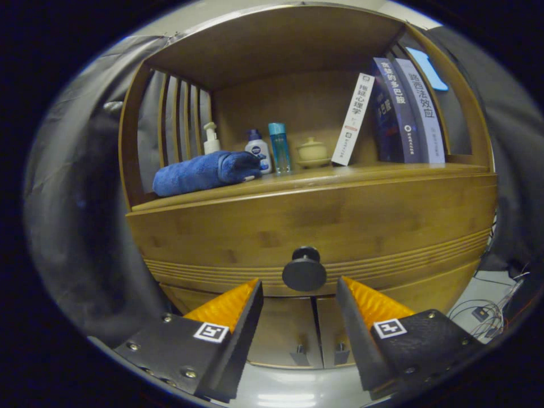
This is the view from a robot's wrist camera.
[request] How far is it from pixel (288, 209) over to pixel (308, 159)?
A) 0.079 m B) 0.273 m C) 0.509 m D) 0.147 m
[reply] B
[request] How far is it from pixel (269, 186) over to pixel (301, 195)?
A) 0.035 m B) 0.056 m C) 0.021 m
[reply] A
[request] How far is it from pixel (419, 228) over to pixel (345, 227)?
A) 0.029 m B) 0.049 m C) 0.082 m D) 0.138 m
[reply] C
